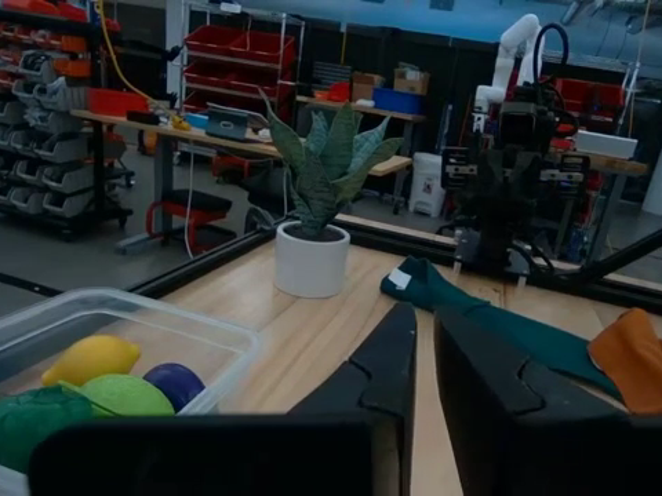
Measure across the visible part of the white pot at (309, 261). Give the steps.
True size ~ 8.9 cm
Edges: (276, 257), (345, 265)
Size in the image = sqrt((345 - 276)**2 + (265 - 257)**2) = 69 px
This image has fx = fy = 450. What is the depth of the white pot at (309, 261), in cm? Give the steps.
Depth = focal length * true size / size in the image = 450 * 8.9 / 69 = 58.0 cm
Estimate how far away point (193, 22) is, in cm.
509.0
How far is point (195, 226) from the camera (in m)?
3.006
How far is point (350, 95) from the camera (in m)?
4.729
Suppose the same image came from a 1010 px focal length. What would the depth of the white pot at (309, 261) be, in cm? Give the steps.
Depth = focal length * true size / size in the image = 1010 * 8.9 / 69 = 130.3 cm
